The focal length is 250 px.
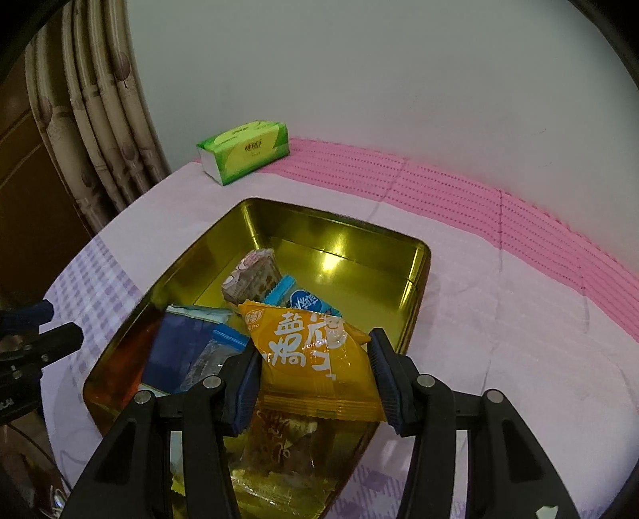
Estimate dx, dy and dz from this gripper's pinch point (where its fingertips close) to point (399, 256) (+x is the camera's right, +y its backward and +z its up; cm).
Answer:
(6.3, -5.4, 4.7)

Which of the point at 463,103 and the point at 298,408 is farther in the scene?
the point at 463,103

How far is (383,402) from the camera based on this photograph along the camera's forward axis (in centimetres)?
8.2

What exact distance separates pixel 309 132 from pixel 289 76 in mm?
122

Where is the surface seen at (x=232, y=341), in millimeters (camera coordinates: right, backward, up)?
(-51, -139, -43)

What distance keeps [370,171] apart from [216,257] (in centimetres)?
24.4

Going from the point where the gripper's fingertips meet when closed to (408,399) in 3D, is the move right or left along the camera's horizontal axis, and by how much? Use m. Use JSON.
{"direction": "right", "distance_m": 0.029}

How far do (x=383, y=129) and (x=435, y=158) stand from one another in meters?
0.094

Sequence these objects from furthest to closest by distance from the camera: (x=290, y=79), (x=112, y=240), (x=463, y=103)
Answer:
(x=290, y=79)
(x=112, y=240)
(x=463, y=103)

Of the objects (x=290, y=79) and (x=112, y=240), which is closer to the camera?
(x=112, y=240)

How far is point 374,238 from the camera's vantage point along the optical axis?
7.25 inches

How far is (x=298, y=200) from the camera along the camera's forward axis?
0.292 metres

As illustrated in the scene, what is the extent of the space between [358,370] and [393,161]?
33.9cm

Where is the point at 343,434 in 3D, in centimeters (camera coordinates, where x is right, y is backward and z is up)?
(1.3, -10.0, -8.0)

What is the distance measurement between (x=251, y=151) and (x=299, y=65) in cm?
18.9

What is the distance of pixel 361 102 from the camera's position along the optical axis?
322 millimetres

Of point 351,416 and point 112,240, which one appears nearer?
point 351,416

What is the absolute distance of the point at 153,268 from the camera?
0.235m

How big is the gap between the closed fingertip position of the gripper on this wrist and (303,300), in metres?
0.042

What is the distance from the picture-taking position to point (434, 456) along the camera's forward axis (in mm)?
43

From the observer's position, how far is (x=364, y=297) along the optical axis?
192 millimetres

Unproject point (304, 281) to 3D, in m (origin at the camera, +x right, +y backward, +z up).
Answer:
(-0.011, -0.207, -0.009)

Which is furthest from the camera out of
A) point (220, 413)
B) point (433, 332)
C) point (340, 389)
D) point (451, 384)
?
point (433, 332)

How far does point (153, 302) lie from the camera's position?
6.23 inches

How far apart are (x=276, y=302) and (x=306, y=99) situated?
1.257ft

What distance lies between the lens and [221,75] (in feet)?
1.304

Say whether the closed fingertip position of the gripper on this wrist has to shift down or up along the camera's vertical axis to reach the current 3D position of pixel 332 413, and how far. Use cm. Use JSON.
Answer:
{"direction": "down", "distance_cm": 2.5}
